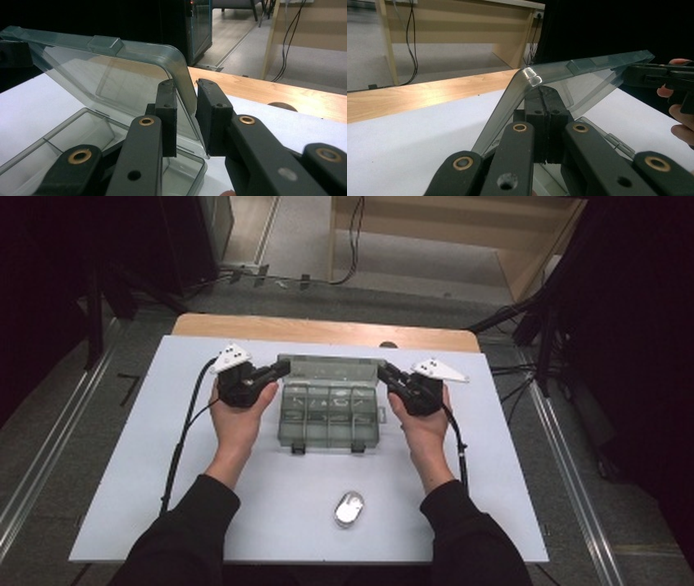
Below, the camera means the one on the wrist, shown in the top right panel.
**in the picture how much farther away the point at (439, 114) is than the lid at pixel (539, 78)
Measure in cm. A rough figure will do. Return JSON.**
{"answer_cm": 18}

**How far apart are the point at (485, 105) and the lid at pixel (539, 78) in real space, point to point in cm? A rough figure will do. Return JSON.**
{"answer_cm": 24}

**Please tell me whether the point at (537, 9) or the point at (485, 105) is farther from the camera. Return JSON.**
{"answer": "point at (537, 9)"}

**What's the spatial distance between the point at (514, 149) and the point at (388, 89) in cm? A rough figure will do. Return JSON.**
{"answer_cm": 36}

**Depth to the point at (514, 149), please. Measure in cm. A rough figure will do. Return JSON.**
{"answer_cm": 6}

**Which of the point at (388, 89) or the point at (368, 44) is the shorter distance from the camera? Return JSON.**
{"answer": "point at (388, 89)"}

